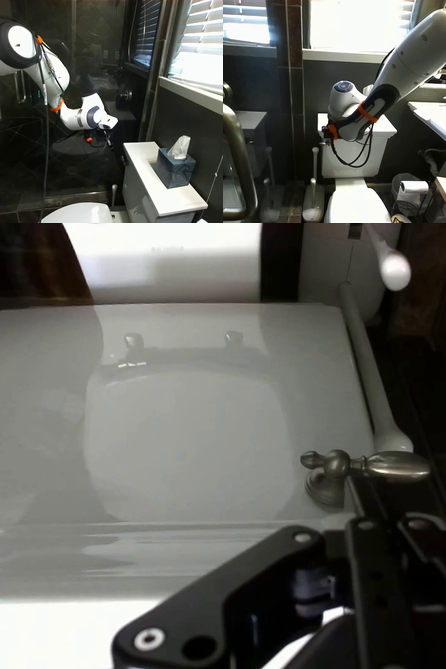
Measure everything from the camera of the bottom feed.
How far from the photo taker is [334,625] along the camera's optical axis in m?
0.089

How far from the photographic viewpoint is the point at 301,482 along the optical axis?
12.36 inches

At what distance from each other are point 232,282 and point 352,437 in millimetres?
294

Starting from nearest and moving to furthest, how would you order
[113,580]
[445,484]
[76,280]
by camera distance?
[113,580] → [445,484] → [76,280]

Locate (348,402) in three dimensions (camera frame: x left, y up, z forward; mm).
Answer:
(-107, 37, 378)

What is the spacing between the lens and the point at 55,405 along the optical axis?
41.3 centimetres

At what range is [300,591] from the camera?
0.391 feet

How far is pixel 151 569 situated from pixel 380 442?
0.292m

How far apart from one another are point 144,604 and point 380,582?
0.175 m

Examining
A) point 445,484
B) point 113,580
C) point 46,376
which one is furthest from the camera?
point 445,484

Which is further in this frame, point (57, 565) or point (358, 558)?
point (57, 565)

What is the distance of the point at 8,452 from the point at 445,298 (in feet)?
2.216

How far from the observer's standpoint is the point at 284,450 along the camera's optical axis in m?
0.340

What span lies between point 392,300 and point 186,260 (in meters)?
0.391

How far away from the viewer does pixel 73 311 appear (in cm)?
55.3

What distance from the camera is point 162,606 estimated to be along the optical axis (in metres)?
0.096

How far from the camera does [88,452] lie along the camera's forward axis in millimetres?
361

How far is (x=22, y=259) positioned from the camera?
92.4cm

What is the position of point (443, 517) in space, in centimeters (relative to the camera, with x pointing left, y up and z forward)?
(-25.1, -8.3, 49.1)

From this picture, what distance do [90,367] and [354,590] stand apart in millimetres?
410

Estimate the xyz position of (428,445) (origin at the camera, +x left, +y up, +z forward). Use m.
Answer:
(-0.273, 0.000, 0.574)

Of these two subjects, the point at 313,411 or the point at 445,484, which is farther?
the point at 445,484

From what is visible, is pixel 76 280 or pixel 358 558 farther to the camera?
pixel 76 280
